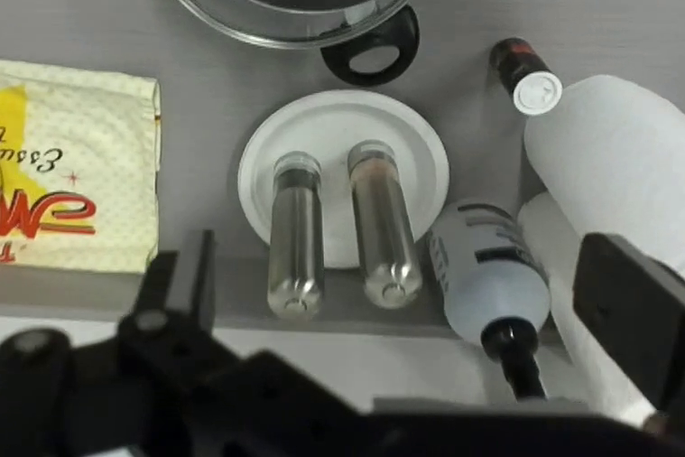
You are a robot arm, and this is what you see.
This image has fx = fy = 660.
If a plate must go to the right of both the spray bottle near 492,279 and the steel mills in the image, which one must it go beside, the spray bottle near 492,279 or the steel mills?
The spray bottle.
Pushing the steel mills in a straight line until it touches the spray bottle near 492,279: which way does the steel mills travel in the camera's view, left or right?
Right.
